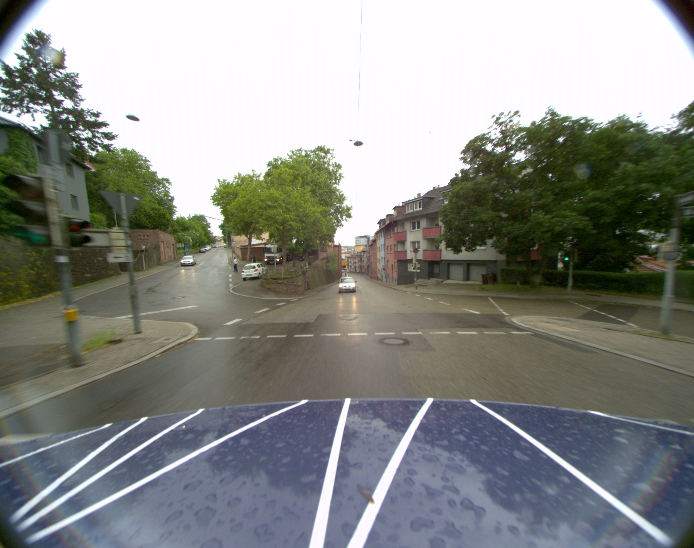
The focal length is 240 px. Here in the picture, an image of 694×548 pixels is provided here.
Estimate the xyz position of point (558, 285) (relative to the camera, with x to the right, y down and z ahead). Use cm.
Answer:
(1585, 63, 1843)

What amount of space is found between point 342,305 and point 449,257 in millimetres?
18633

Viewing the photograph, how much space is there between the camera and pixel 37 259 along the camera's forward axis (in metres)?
3.90

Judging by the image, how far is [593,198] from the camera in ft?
40.3

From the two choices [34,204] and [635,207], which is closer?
[34,204]

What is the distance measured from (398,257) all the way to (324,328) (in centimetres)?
2938

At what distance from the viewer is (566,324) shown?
9055mm

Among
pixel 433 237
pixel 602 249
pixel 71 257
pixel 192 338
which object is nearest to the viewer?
pixel 71 257

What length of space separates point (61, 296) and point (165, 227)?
2253 inches

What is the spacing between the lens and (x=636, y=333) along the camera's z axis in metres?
8.73

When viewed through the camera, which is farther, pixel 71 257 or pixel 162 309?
pixel 162 309

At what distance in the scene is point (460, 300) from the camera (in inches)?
644

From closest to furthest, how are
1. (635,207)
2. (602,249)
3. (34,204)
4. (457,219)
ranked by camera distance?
(34,204), (635,207), (457,219), (602,249)

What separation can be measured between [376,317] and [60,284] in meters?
8.35

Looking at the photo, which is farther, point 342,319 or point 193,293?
point 193,293

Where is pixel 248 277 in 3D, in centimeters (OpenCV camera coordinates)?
(-955, 8, 2319)

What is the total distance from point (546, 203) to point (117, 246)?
19.3 m

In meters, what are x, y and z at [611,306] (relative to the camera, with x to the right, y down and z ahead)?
(14.58, 1.64, 13.52)

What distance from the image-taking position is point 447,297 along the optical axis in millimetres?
18458

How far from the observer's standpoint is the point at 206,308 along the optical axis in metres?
13.1

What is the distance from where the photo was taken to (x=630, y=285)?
14848 mm

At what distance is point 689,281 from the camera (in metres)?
12.7

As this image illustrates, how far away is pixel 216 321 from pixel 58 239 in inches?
231
